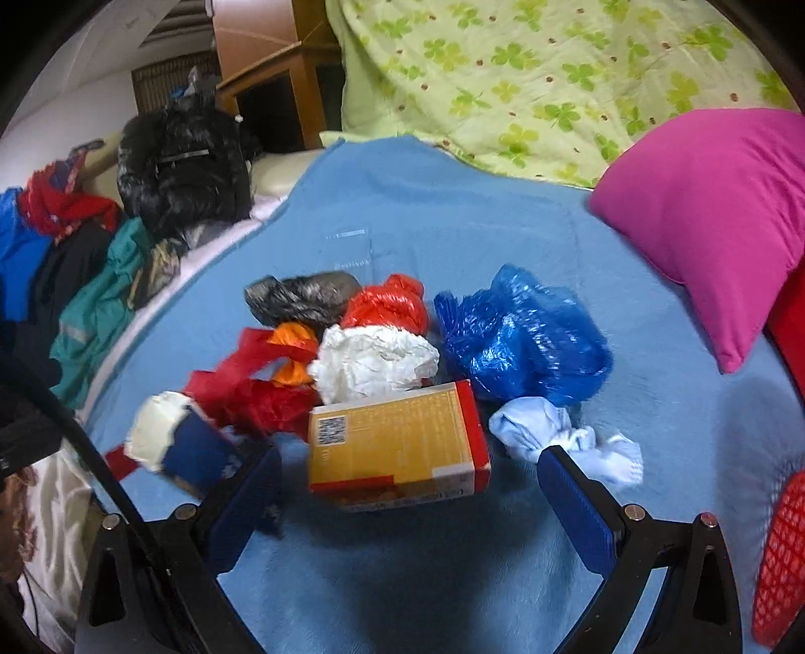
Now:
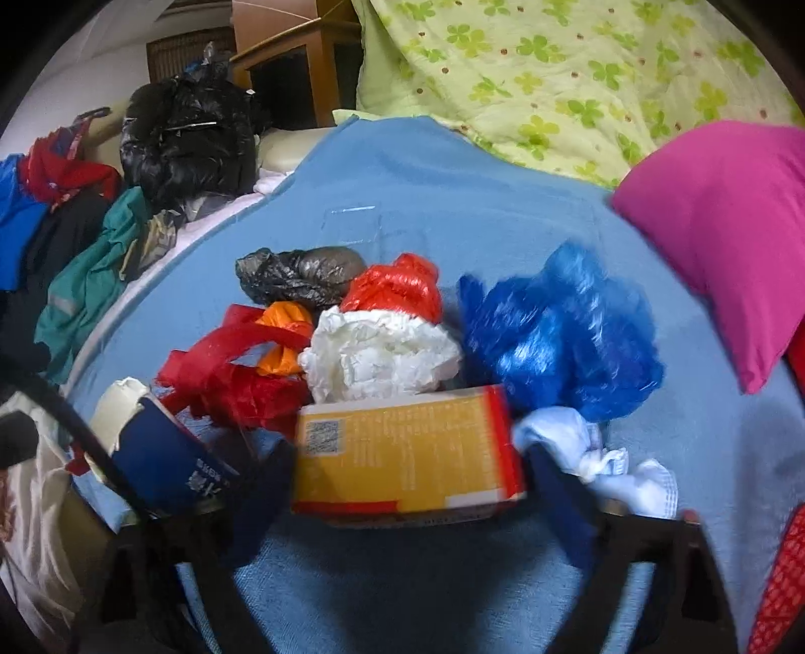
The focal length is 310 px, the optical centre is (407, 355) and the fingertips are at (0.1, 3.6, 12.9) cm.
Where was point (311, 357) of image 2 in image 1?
[319, 367]
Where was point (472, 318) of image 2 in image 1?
[447, 328]
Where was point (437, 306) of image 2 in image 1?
[423, 318]
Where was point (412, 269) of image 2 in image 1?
[399, 288]
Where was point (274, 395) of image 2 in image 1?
[289, 402]
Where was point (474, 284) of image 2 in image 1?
[448, 300]
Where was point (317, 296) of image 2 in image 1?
[320, 316]
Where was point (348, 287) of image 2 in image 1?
[346, 307]
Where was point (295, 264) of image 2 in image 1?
[298, 289]
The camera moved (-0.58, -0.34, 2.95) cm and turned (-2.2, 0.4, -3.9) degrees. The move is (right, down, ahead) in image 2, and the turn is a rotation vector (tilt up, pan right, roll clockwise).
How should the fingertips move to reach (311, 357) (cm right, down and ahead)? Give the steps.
Match in image 1: (319, 367)
Lens distortion: small
With the camera's turn undone = (319, 367) rotated by (2.2, -0.4, 3.9) degrees = (316, 349)
Parallax in y = 349 - 357 = -8 px, too small to triangulate
Estimated depth ~ 13.5 cm
Right of the camera = (x - centre x) * depth / focal length = (311 - 407) * 13.5 / 310 = -4.2 cm
Down from the camera = (y - centre y) * depth / focal length = (357 - 355) * 13.5 / 310 = 0.1 cm
From the fingertips = (right, down, depth) - fingertips = (-4.2, 0.1, 13.5) - (0.1, 3.6, 12.9) = (-4.3, -3.5, 0.6) cm
Between the fingers? no
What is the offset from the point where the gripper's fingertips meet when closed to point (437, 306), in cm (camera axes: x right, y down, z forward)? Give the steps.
Match in image 1: (423, 318)
Lens distortion: small
With the camera's turn undone = (423, 318) rotated by (2.2, -0.4, 3.9) degrees = (424, 307)
Parallax in x = 424 - 437 = -13 px
Pixels from centre = 424 - 407 = 17 px
Depth = (focal length * move right - pixels from centre * move ahead) / parallax = (310 * (-0.58) - 17 * 2.95) / (-13) = (-179.8 - 50.15) / (-13) = -229.95 / (-13) = 17.7 cm
Right of the camera = (x - centre x) * depth / focal length = (437 - 407) * 17.7 / 310 = 1.7 cm
Down from the camera = (y - centre y) * depth / focal length = (306 - 355) * 17.7 / 310 = -2.8 cm
From the fingertips = (right, down, depth) - fingertips = (1.7, -2.8, 17.7) - (0.1, 3.6, 12.9) = (1.6, -6.4, 4.8) cm
Between the fingers? no
